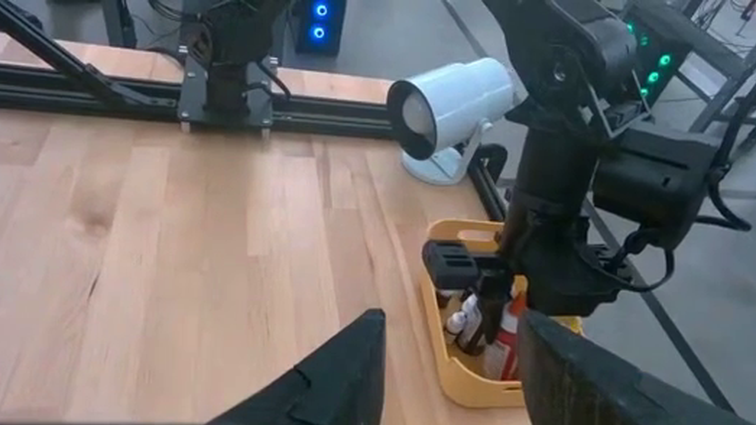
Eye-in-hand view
In image coordinates, must the big white cylinder move up or down to reach the yellow bin seen at x=477, y=392? -> down
Does the big white cylinder have a width larger than 50 mm? -> Yes
